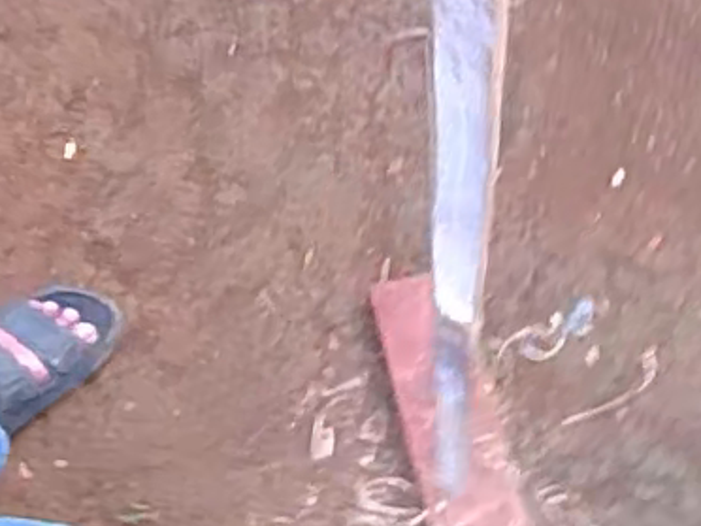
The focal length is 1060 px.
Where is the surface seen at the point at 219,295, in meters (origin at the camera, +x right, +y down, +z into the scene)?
(-0.155, 0.038, 1.256)

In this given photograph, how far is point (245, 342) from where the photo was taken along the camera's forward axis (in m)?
1.237

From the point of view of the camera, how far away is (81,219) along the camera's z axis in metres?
1.273

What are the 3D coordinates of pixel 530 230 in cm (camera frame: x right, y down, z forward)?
(21.6, -3.9, 126.4)

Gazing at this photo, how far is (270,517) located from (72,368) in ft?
0.904

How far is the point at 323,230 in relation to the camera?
1.277 m

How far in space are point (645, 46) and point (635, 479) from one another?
54.4 cm

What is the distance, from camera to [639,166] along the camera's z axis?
4.249 feet

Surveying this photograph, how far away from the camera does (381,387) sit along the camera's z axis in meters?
1.207

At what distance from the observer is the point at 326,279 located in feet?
4.108

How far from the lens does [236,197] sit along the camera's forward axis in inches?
50.88

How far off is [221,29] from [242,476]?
56.7cm

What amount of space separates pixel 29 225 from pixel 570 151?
66.0cm

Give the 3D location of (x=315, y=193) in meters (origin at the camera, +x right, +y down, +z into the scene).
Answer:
(-0.042, -0.085, 1.293)

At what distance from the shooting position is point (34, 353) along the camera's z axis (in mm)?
1176

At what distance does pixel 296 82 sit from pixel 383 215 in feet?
0.700

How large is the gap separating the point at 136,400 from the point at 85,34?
0.479m

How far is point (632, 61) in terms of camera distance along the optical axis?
1.337m
